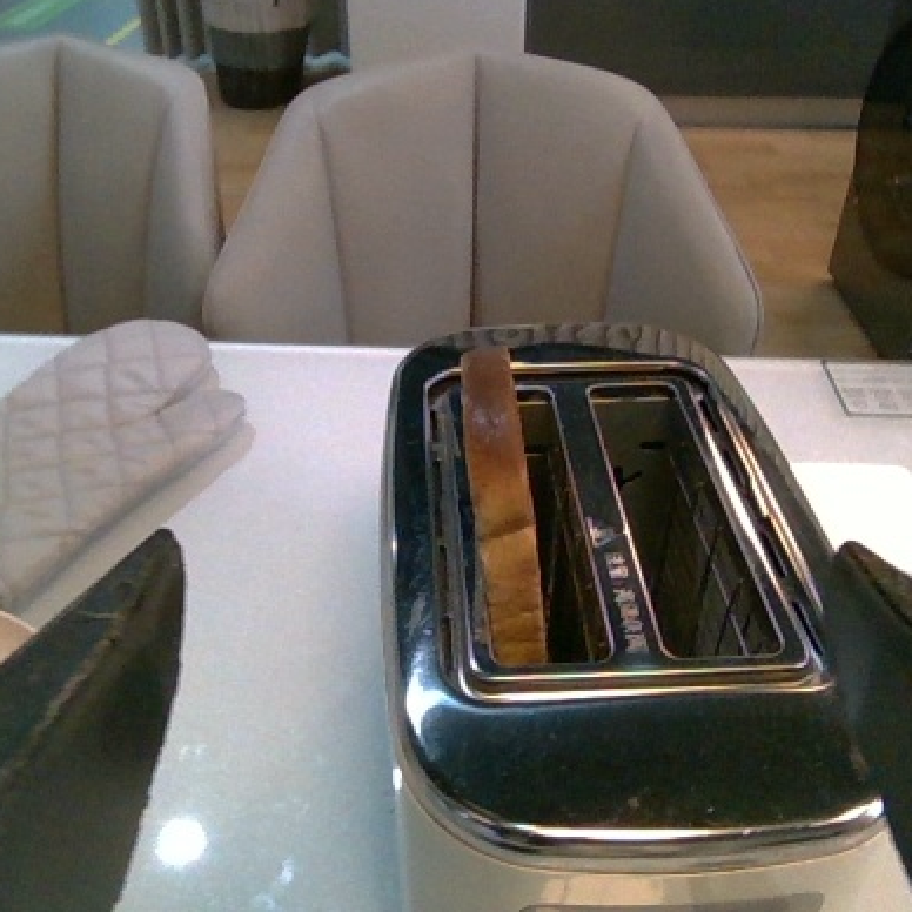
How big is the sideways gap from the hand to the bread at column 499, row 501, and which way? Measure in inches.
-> right: 0.6 inches
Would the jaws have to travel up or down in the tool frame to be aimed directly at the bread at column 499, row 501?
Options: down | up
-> down
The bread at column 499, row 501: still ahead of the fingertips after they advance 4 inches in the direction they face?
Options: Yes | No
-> Yes
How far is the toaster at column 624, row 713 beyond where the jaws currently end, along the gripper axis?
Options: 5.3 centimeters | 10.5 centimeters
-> 10.5 centimeters
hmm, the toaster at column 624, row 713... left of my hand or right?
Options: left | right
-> right
